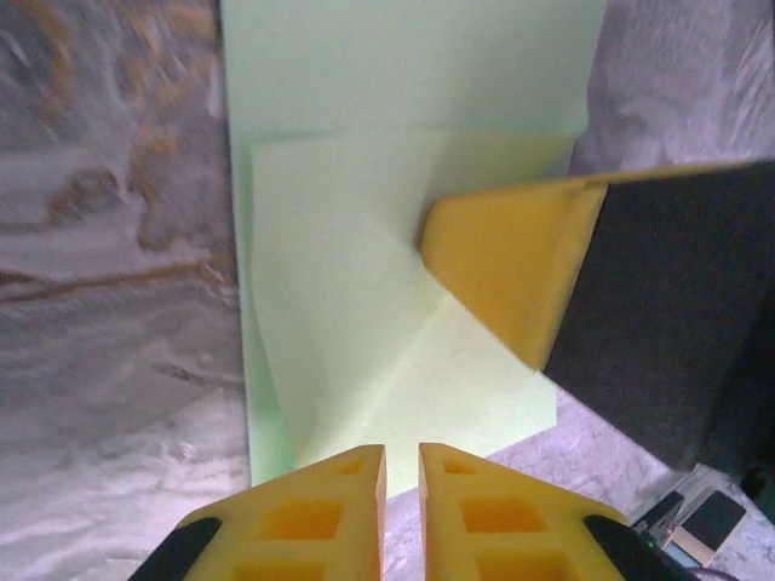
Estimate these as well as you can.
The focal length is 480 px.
(1) How far must the arm move sideways so the gripper is aligned with the green paper near x=334, y=67? (in cm) Count left as positive.
Solution: 1.2
(2) Find how much the green paper near x=334, y=67 is above or below the end effector axis, per the wrist camera. (in cm) Use signs: + is up.
Solution: 7.1
(3) How far ahead along the tool axis is the green paper near x=334, y=67 from the TCP? (in cm)
Solution: 2.2
